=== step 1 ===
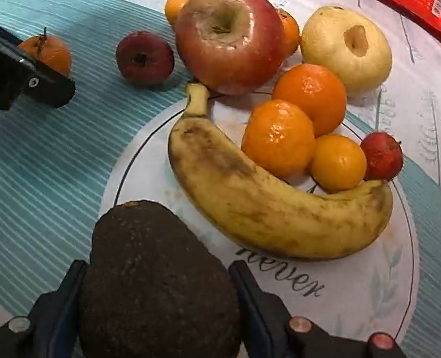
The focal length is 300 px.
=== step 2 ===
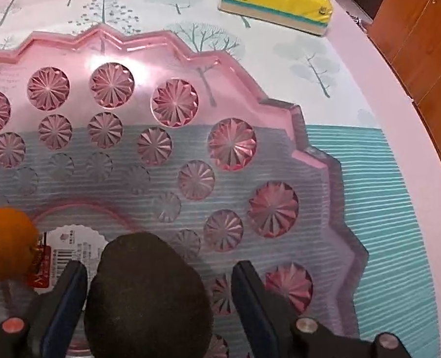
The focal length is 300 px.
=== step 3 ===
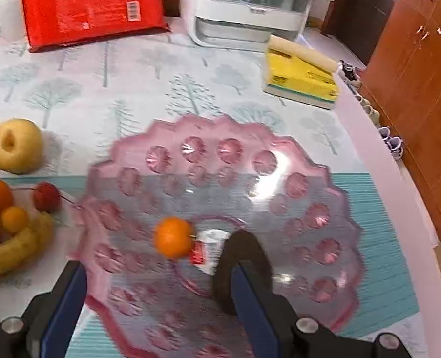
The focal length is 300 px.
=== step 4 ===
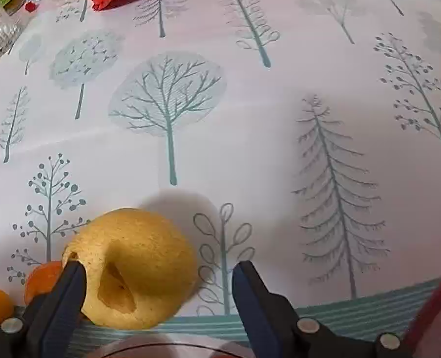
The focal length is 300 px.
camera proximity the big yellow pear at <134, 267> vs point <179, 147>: The big yellow pear at <134, 267>
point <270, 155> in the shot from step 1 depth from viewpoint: 14cm
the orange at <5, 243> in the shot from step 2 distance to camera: 12cm
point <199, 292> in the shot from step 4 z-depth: 18cm
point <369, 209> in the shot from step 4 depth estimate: 18cm
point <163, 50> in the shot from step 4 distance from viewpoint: 26cm
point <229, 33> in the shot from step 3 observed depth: 57cm
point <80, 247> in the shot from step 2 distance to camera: 16cm
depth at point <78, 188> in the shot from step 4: 21cm
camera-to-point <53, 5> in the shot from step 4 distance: 33cm
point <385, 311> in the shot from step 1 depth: 15cm
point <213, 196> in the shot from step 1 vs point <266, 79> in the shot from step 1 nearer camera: Point <213, 196> in the shot from step 1
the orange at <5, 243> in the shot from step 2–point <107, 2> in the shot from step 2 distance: 31cm
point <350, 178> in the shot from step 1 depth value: 15cm
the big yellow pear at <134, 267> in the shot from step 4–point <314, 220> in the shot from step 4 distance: 12cm
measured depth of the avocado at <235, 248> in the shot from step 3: 27cm
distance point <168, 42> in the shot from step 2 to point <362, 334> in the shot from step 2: 23cm
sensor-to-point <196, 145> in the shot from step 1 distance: 14cm
